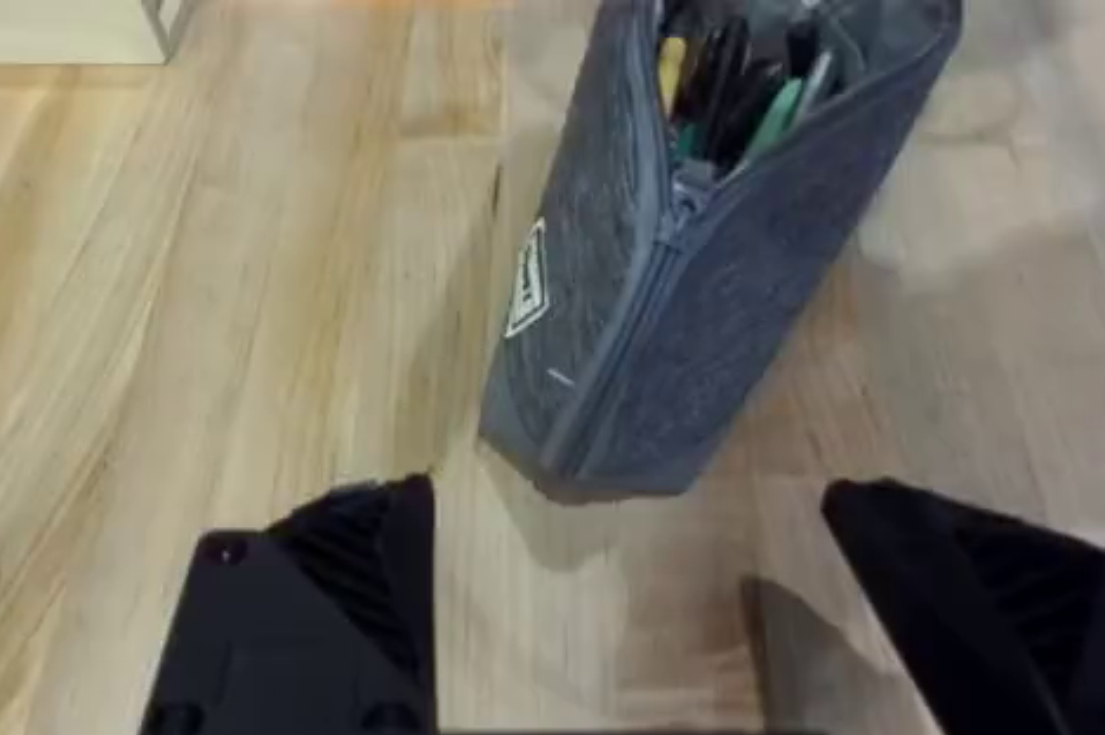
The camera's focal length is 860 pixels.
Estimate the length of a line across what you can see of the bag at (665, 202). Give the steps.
Actual span: about 9.3 cm
Endpoints: (560, 147), (819, 282)
Span in the image = sqrt((819 - 560)^2 + (282 - 147)^2) = 292 px
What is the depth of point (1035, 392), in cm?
29.5
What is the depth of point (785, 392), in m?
0.304
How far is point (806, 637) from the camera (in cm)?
26.0
